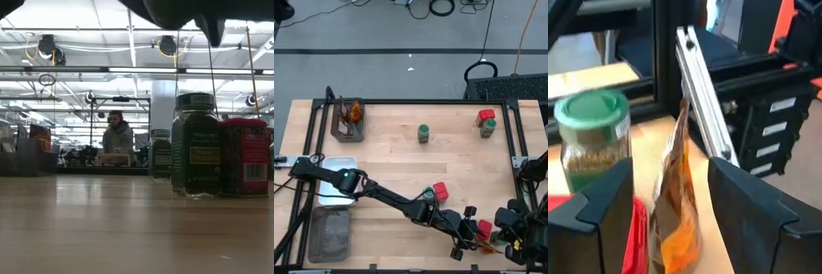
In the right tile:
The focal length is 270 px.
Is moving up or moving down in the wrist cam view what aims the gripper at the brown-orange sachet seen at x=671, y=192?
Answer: down
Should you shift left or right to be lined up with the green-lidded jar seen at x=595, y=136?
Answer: left
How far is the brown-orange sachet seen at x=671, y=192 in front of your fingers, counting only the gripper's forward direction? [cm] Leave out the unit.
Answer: 1.7
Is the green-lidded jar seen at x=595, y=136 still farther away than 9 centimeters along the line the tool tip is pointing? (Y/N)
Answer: N
